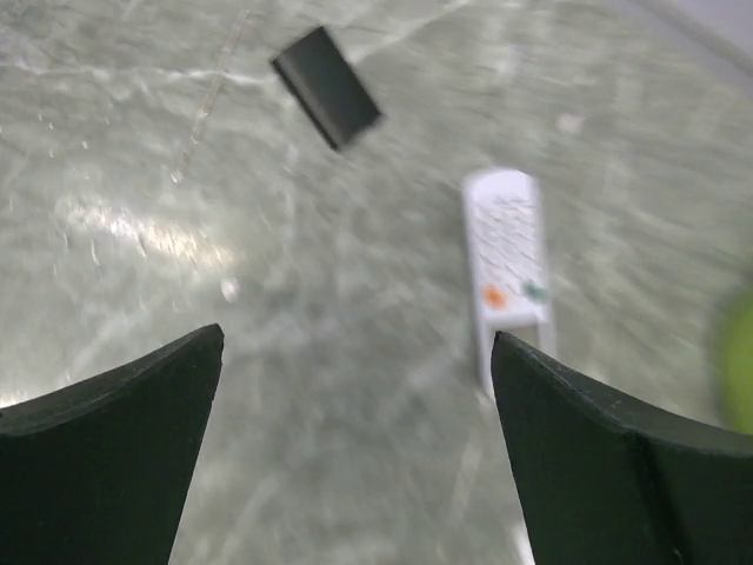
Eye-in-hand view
Is the white remote at (500, 197) on the left or right of the gripper as seen in the photo? Tell me briefly. -> The white remote at (500, 197)? right.
Estimate how much forward motion is left before the fingertips draw level with the white remote at (500, 197). Use mm. Tell me briefly. -> About 140 millimetres along the axis.
